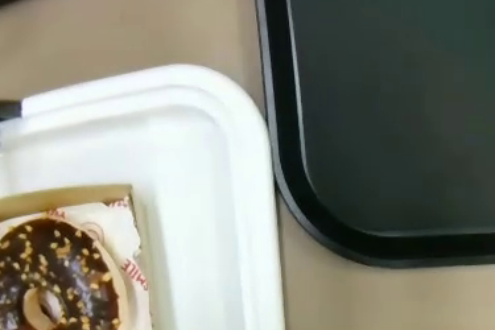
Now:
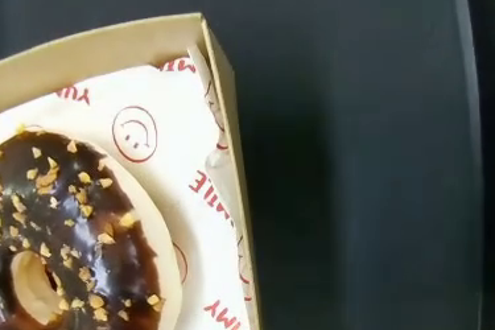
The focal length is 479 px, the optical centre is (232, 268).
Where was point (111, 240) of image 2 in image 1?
moved
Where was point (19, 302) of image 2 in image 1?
moved
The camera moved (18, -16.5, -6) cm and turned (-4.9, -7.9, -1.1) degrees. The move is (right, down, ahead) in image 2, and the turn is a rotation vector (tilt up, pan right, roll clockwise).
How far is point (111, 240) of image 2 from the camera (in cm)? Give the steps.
Match in image 1: it moved, so can't triangulate
Depth by eye ≈ 12.3 cm
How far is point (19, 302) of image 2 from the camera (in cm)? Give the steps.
Match in image 1: it moved, so can't triangulate
Depth by eye ≈ 14.4 cm
